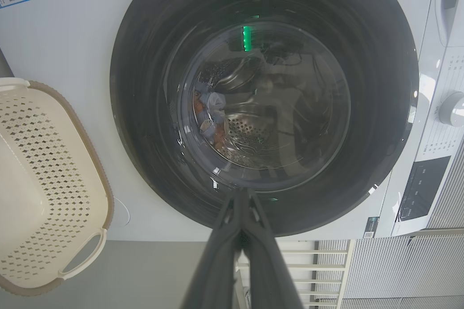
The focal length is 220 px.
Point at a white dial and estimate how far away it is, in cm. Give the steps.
Location: (458, 108)
Opposite edges: (453, 126), (462, 92)
Apparent size = √((462 − 453)² + (126 − 92)²) = 35 px
Real size ≈ 5.1 cm
Distance from the camera = focal length × real size ÷ apparent size = 220 × 5.1 ÷ 35 = 32.1 cm
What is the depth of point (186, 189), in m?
0.40
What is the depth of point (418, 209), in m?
0.42
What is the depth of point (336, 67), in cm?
31.7
